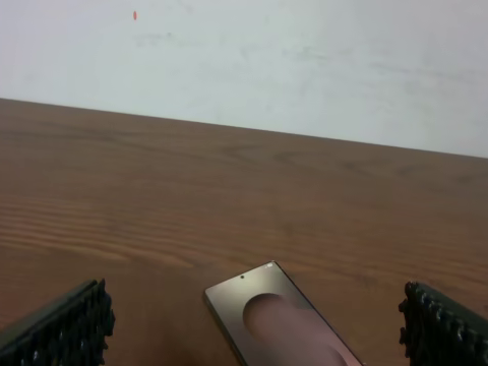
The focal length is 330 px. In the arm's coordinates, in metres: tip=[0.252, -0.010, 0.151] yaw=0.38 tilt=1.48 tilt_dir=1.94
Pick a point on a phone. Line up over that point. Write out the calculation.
Phone: at (279, 333)
Going straight down, the gripper lands: below the image
Offset right in the image ~ 0.033 m
Offset up in the image ~ 0.097 m
Image right, in the arm's axes = (cos(yaw), sin(yaw)) = (cos(0.38), sin(0.38)) = (0.929, 0.371)
Image up, in the arm's axes = (-sin(yaw), cos(yaw)) = (-0.371, 0.929)
Move = offset right * image right + offset up * image up = 0.033 * (0.929, 0.371) + 0.097 * (-0.371, 0.929) = (-0.005, 0.102) m
New position = tip + move = (0.252, -0.010) + (-0.005, 0.102) = (0.247, 0.092) m
Distance to move = sqrt((-0.005)**2 + 0.102**2) = 0.102 m
Lined up before moving (within 0.02 m)? 0.102 >= 0.02, so no
